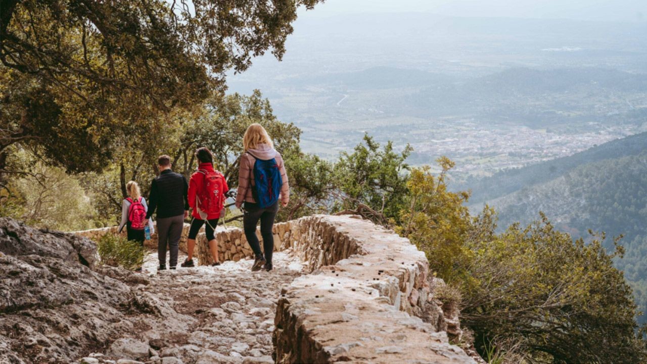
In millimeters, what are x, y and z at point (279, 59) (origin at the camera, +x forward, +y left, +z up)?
(10273, 780, 2161)

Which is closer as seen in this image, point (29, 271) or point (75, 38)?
point (29, 271)

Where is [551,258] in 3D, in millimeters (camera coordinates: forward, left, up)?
(21062, -8249, -2750)

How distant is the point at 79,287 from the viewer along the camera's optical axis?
591 centimetres

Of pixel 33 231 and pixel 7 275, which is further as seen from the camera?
pixel 33 231

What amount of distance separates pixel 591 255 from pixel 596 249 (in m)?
0.98

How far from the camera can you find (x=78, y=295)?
225 inches

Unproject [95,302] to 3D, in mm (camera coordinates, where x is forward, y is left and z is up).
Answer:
(5742, 2244, -1188)

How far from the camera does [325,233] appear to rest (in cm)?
945

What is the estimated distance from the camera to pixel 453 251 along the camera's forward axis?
10820 millimetres

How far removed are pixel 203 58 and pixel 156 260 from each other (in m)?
7.92

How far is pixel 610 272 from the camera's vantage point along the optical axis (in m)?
22.1

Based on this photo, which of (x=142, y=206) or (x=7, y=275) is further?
(x=142, y=206)

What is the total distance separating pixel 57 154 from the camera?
542 inches

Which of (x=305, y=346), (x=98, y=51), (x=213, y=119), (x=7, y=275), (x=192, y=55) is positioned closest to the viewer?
(x=305, y=346)

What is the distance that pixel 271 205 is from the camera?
8258 millimetres

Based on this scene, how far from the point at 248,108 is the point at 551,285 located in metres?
14.1

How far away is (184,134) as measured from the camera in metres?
22.9

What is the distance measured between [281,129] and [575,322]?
13.2 metres

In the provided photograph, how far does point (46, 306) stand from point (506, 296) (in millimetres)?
12717

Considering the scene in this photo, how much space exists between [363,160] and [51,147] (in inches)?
419

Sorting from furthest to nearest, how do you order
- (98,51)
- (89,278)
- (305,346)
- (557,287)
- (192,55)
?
(557,287), (98,51), (192,55), (89,278), (305,346)

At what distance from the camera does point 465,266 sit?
45.1 ft
